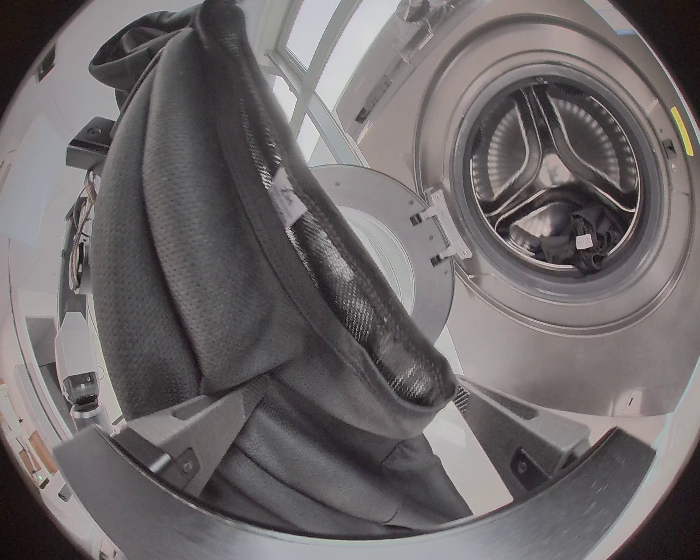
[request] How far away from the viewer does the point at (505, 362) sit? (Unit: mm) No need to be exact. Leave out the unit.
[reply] 322
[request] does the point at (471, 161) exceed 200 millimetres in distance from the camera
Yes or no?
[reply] Yes.
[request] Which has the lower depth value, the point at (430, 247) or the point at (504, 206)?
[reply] point at (430, 247)
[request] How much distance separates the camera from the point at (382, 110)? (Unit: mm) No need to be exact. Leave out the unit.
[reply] 278
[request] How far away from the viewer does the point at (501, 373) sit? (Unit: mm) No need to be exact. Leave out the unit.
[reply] 340
